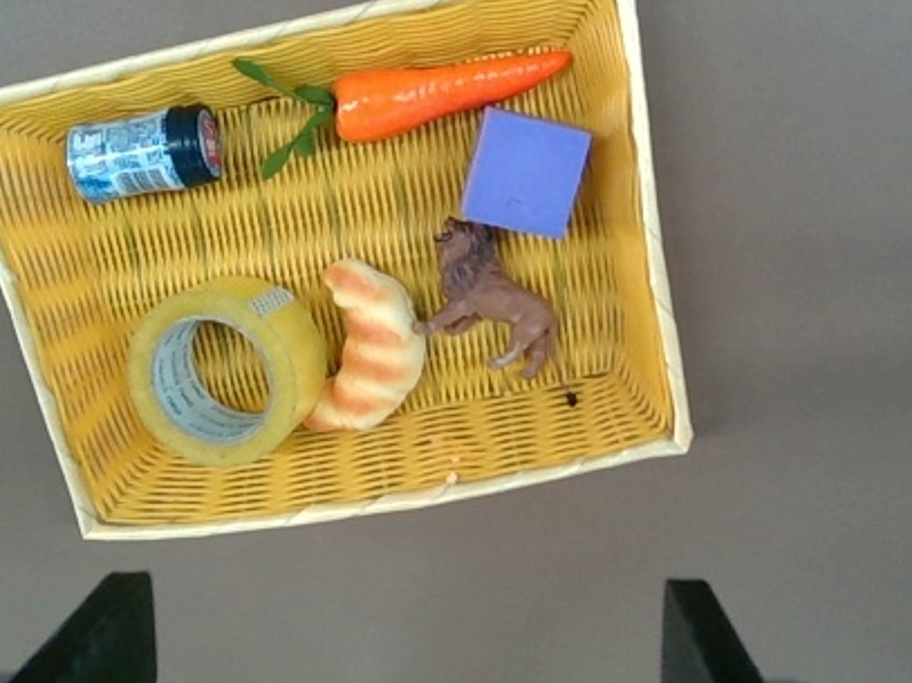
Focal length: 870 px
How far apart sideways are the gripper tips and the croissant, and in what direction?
For the croissant: 4.8 cm left.
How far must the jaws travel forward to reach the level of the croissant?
I'd say 37.6 cm.
